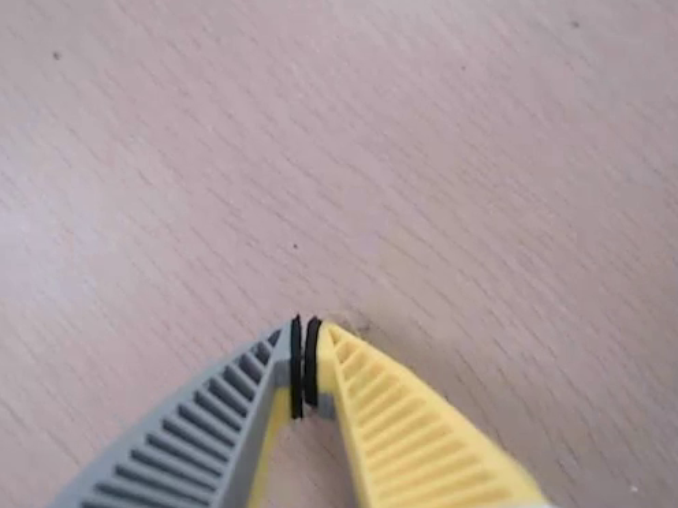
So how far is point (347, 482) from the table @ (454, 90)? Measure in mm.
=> 88mm
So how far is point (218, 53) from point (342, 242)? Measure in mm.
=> 50mm
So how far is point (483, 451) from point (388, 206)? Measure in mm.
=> 60mm
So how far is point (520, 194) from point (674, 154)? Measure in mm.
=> 34mm
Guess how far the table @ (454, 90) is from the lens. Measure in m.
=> 0.137m
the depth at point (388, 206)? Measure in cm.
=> 13.6cm
